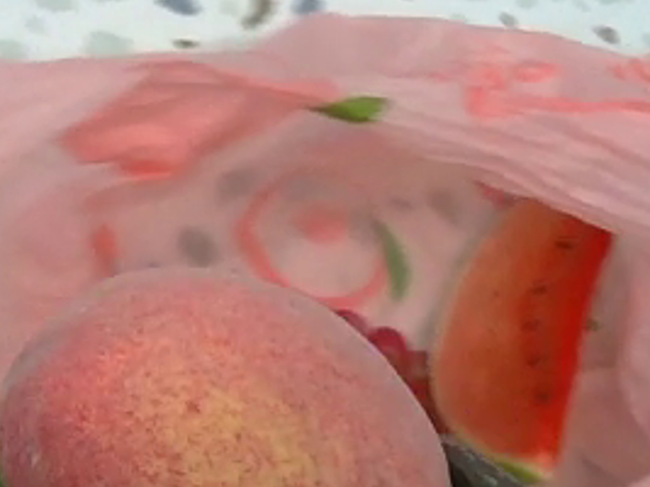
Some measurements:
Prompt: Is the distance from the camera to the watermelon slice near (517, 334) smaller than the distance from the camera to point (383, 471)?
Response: no

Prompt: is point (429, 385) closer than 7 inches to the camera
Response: no

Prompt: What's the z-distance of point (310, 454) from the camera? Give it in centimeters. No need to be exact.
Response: That's 11 centimeters.

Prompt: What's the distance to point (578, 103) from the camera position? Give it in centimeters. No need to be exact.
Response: It's roughly 29 centimeters from the lens.

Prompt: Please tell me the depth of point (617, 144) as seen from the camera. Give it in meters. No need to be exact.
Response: 0.29 meters or so.

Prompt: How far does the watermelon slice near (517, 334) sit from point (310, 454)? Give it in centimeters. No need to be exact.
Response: They're about 26 centimeters apart.

